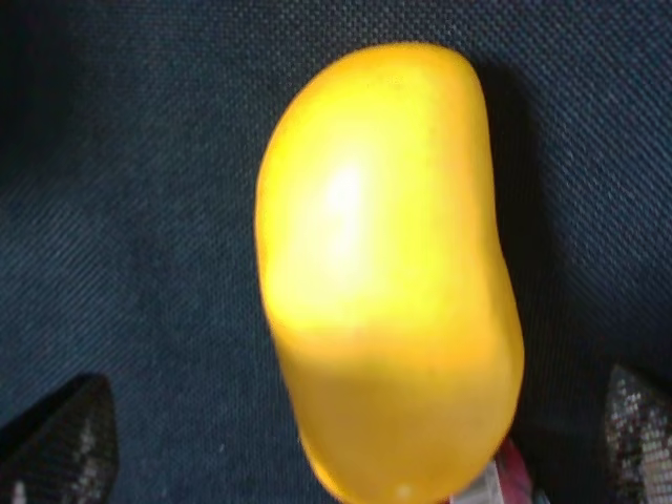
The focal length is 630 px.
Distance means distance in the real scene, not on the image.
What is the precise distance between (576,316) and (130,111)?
0.473 feet

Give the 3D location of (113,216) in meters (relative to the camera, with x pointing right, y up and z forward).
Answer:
(-0.067, 0.012, 0.195)

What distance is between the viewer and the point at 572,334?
0.192 meters

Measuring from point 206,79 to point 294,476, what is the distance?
0.134 m

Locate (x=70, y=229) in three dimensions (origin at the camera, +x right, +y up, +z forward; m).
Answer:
(-0.081, 0.008, 0.198)

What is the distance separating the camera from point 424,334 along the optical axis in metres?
0.139

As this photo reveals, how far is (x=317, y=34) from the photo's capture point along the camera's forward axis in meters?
0.172

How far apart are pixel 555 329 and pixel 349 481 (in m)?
0.080

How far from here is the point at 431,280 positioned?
0.450 feet

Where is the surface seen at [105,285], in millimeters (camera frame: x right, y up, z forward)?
(-73, -9, 203)

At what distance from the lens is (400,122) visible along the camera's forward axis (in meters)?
0.135

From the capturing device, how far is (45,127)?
0.188 metres

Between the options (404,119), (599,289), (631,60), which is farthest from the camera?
(599,289)

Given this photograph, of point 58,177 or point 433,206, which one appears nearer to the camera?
point 433,206

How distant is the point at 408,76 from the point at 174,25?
0.245 feet

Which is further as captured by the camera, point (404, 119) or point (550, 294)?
point (550, 294)

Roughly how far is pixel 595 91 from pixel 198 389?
0.151 metres

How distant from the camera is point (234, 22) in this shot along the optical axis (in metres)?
0.173

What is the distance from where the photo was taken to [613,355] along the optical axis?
0.193m

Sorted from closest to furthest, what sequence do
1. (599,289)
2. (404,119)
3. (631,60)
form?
(404,119) < (631,60) < (599,289)

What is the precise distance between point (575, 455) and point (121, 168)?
168 mm

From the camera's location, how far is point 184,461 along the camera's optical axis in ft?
0.730

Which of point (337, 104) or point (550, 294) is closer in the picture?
point (337, 104)
